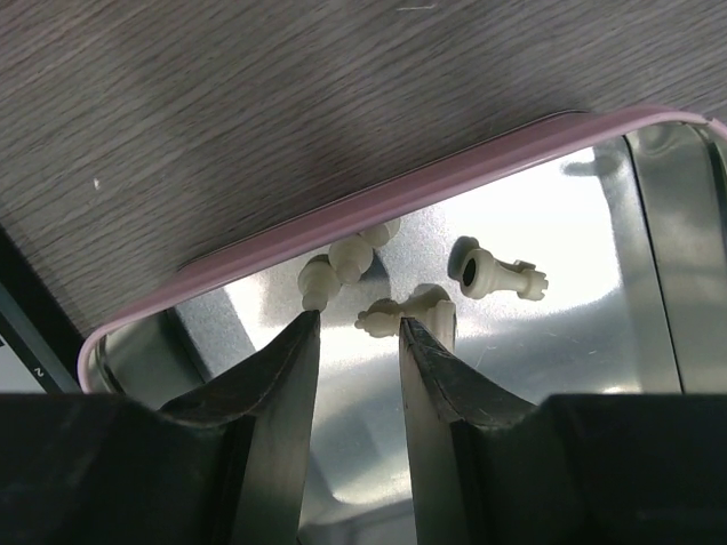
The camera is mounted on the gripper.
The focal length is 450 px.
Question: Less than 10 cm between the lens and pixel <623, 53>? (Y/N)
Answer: N

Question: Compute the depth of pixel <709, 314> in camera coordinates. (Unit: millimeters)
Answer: ~168 mm

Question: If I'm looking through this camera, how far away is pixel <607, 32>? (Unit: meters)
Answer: ~0.141 m

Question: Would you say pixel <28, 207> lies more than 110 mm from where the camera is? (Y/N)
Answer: Y

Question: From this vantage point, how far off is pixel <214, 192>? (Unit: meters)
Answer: ~0.166 m

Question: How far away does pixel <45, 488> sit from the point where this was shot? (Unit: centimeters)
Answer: ~3.0 cm

